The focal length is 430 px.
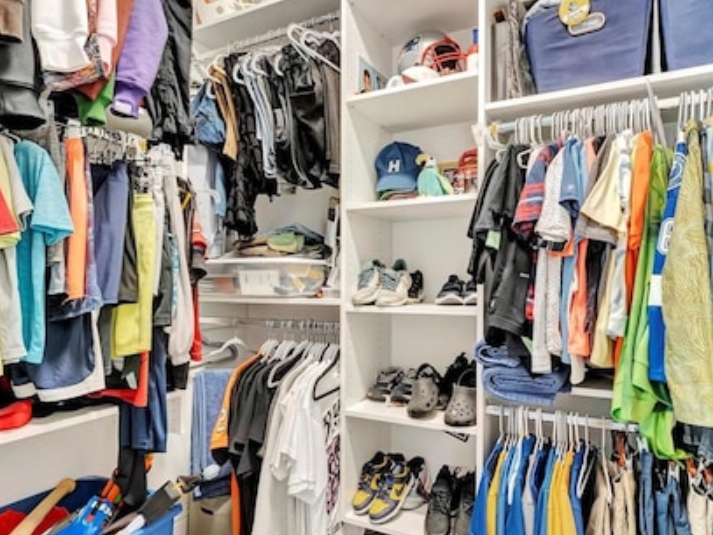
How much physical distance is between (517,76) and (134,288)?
50.2 inches

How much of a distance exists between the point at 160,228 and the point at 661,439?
1386 millimetres

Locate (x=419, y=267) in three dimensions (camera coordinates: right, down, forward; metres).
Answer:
(0.28, 0.00, 1.84)

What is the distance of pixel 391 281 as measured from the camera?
1595 mm

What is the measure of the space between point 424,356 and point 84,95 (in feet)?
4.64

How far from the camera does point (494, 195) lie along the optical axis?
118 cm

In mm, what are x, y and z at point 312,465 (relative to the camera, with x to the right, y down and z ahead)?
(-136, 658, 1438)

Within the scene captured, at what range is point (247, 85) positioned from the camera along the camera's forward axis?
5.69ft

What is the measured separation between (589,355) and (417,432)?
0.94 m

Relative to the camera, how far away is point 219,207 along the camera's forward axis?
1798 mm

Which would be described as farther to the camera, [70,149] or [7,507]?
[7,507]

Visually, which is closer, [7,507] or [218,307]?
[7,507]

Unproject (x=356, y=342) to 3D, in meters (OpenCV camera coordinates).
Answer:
(0.01, 0.29, 1.65)

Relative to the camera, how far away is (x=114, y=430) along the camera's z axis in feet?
5.41

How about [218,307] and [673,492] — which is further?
[218,307]

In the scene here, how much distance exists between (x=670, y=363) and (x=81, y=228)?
1363 mm

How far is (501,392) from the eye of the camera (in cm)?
126

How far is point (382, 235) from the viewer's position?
6.00 ft

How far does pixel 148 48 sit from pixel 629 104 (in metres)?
1.24

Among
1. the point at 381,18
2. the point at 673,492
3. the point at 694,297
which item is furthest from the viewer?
the point at 381,18

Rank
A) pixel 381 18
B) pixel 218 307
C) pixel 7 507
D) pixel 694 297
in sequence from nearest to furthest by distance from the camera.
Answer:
pixel 694 297, pixel 7 507, pixel 381 18, pixel 218 307

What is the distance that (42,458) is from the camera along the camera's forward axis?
1.43 meters

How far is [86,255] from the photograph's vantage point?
104 centimetres
